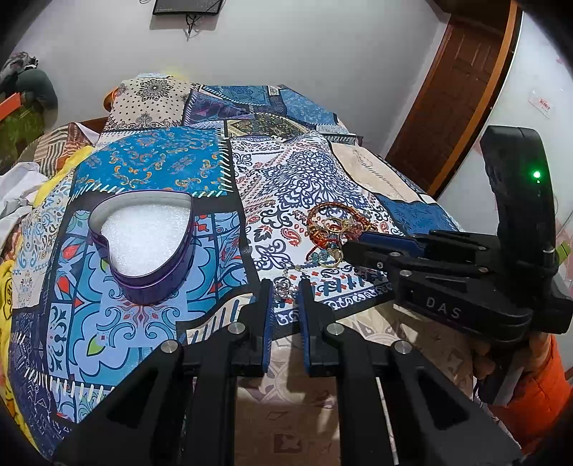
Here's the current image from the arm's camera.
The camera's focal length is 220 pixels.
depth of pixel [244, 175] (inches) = 10.8
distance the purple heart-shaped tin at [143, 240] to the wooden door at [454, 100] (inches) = 84.1
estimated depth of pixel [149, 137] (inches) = 10.7
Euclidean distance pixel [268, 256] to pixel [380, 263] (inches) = 3.1
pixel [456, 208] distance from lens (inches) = 38.6
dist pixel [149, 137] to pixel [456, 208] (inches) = 54.0
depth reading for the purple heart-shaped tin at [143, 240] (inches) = 5.7
